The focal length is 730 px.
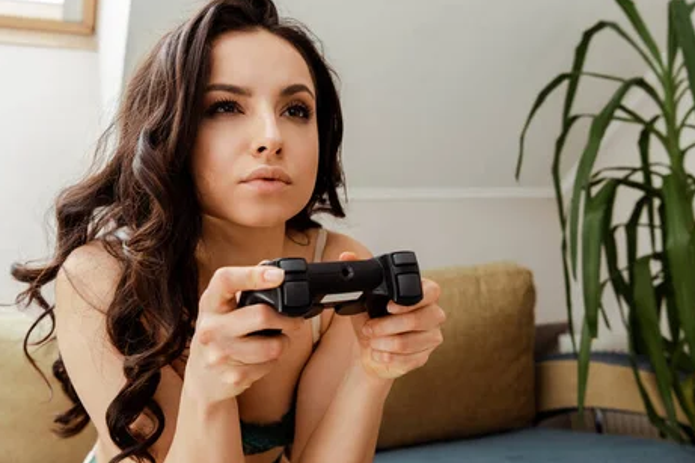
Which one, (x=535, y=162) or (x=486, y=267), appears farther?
(x=535, y=162)

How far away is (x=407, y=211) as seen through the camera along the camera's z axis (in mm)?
2208

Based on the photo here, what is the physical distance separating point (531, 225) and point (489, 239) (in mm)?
176

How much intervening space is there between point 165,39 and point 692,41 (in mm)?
1002

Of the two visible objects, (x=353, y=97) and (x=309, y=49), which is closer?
(x=309, y=49)

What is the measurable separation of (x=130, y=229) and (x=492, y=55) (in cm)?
137

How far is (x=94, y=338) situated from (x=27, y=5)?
4.55ft

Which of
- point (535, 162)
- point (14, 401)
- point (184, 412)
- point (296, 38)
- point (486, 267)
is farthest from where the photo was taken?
point (535, 162)

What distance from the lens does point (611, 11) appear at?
201 centimetres

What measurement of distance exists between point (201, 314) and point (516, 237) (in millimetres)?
1818

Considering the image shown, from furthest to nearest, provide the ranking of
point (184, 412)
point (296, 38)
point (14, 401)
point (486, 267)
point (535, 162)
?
point (535, 162), point (486, 267), point (14, 401), point (296, 38), point (184, 412)

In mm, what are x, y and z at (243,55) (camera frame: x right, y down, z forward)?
(-126, -214, 894)

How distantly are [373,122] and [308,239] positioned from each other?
963 millimetres

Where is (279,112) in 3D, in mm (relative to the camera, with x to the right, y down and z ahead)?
(-83, -147, 904)

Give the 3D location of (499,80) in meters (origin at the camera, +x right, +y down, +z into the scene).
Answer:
(0.44, -0.43, 2.07)

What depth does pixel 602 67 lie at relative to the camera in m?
2.16

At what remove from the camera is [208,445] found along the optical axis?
75 centimetres

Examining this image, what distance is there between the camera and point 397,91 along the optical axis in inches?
78.6

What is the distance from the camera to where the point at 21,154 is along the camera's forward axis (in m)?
1.83

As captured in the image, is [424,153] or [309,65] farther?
[424,153]

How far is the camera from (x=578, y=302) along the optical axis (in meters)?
2.42

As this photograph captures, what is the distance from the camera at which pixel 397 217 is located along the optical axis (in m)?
2.19

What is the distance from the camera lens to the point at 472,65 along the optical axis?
2010 millimetres
